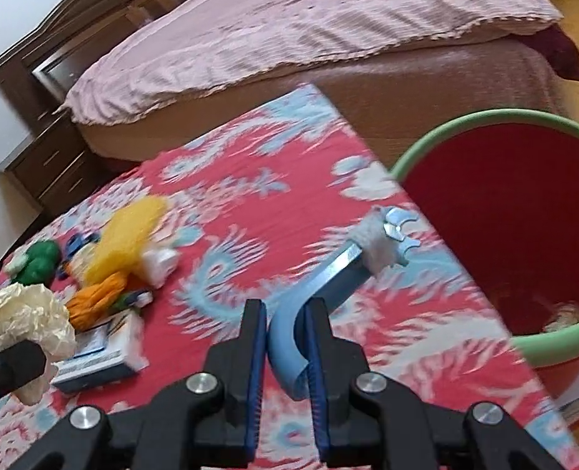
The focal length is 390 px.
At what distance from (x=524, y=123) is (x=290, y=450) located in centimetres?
33.3

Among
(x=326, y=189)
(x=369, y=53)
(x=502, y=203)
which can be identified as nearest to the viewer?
(x=326, y=189)

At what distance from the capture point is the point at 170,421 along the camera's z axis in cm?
6.6

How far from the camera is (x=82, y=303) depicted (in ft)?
0.901

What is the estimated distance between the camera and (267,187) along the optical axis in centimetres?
34.6

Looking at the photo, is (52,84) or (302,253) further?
(52,84)

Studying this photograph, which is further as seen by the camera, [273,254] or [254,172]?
[254,172]

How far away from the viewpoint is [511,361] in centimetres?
16.0

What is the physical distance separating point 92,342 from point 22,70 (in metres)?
2.089

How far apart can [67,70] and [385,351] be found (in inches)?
86.82

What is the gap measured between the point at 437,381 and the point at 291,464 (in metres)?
0.085

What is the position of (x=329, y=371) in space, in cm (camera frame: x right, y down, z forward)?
(0.9, 3.2, 8.5)

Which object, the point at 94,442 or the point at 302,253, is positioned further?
the point at 302,253

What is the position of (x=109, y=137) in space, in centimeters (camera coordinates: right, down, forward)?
(-78.8, -41.9, 151.0)

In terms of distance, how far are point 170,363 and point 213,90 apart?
887 mm

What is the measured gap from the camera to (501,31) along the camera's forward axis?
1.760ft

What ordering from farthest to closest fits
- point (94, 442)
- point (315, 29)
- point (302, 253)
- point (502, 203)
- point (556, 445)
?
point (315, 29), point (502, 203), point (302, 253), point (556, 445), point (94, 442)

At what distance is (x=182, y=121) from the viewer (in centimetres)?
115.1

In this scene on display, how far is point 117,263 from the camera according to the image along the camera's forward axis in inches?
11.22

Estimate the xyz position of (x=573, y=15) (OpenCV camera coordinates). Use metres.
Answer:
(1.533, -1.141, 1.371)

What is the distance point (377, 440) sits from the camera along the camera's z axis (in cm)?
6.7

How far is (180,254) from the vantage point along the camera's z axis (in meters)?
0.317

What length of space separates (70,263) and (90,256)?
0.033 meters
